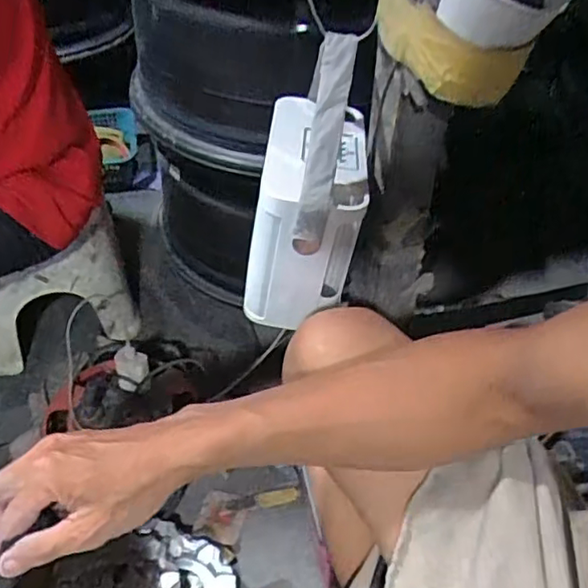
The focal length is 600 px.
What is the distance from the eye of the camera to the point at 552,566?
0.392m

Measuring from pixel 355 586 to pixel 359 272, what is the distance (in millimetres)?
300

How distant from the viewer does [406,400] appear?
1.310 feet

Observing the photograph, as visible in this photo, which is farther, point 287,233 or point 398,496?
point 287,233

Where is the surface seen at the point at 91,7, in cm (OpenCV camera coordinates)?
(-32.6, -46.0, 97.2)

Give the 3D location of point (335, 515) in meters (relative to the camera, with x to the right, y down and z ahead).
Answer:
(0.034, 0.184, 0.502)

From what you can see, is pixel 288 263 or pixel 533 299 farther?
pixel 533 299

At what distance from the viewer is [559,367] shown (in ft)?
1.150

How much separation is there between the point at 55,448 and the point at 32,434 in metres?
0.459

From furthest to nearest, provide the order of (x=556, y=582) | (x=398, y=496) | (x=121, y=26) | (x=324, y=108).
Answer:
(x=121, y=26)
(x=324, y=108)
(x=398, y=496)
(x=556, y=582)

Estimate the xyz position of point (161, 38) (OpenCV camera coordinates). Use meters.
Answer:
(-0.179, -0.343, 0.812)

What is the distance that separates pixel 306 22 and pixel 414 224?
0.261m

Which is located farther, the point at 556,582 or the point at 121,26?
the point at 121,26

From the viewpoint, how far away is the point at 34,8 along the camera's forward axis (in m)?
0.607

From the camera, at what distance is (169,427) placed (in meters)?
0.411

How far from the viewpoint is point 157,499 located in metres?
0.401

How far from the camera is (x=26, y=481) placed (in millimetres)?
395

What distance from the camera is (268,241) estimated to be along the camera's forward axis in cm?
54.8

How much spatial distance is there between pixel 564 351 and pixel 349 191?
0.252 m

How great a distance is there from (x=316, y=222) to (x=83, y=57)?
71.7 cm

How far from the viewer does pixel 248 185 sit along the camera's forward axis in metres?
0.815

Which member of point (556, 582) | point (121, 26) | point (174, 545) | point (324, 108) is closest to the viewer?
point (556, 582)

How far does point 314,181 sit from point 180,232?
0.538 m
